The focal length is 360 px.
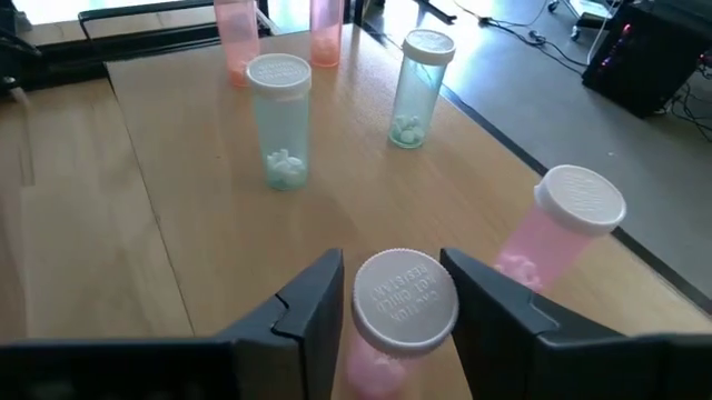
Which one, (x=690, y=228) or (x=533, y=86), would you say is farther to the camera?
(x=533, y=86)

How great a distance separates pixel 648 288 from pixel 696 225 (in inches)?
79.69

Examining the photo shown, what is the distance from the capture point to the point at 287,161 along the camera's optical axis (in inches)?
6.93

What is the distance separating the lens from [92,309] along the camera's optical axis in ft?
0.91

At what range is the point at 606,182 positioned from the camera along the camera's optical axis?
0.12 meters

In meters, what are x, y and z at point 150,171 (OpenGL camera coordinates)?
(-0.109, 0.015, -0.184)

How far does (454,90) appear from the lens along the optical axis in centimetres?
217.3

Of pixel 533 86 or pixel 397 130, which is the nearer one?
pixel 397 130

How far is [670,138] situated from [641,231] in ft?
2.98

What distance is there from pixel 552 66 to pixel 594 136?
2.527ft

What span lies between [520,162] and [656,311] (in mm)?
103

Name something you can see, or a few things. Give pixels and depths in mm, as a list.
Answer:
- light-wood shelf [167,211]: 169 mm
- white-capped pink pill bottle [397,317]: 84 mm

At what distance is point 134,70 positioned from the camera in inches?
9.47

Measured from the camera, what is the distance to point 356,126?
229 millimetres

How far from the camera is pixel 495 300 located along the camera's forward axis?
72 mm

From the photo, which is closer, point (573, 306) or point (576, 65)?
point (573, 306)

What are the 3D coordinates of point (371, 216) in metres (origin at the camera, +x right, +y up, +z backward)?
(0.004, -0.008, -0.182)

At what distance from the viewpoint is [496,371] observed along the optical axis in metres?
0.07
